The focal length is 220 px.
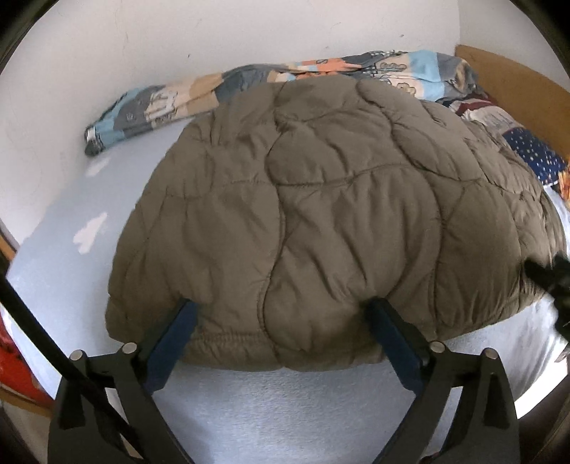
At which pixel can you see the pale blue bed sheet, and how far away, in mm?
(285, 403), 126 mm

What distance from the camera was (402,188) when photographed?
0.108 meters

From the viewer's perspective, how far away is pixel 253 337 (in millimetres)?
106

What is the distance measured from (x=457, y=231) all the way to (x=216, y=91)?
2.470 feet

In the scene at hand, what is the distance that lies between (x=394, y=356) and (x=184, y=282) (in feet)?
0.367

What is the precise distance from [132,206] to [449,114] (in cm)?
50.5

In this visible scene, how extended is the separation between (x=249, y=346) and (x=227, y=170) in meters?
0.119

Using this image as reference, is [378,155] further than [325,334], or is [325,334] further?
[378,155]

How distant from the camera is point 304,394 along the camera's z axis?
129 mm

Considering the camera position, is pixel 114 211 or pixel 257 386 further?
pixel 114 211

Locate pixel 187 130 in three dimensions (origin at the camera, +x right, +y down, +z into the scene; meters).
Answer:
(-0.118, -0.132, 0.227)

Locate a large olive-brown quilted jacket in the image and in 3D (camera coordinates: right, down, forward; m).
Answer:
[320,213], at (0.020, -0.013, 0.115)

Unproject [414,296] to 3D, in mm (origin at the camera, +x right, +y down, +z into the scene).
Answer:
(65, 29, 93)

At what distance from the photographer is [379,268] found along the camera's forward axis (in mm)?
98

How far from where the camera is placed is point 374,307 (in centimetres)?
9.3

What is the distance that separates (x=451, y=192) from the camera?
101 millimetres

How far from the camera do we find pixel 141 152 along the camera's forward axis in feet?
1.573

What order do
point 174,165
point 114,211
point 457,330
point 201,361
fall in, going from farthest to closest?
point 114,211, point 174,165, point 201,361, point 457,330

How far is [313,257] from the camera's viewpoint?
0.355 feet
